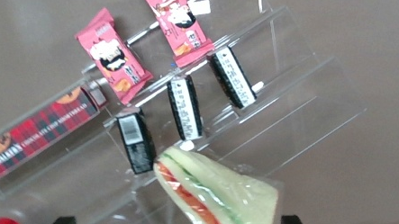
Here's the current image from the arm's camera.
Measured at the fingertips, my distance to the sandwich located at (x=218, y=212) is 19.1 centimetres.
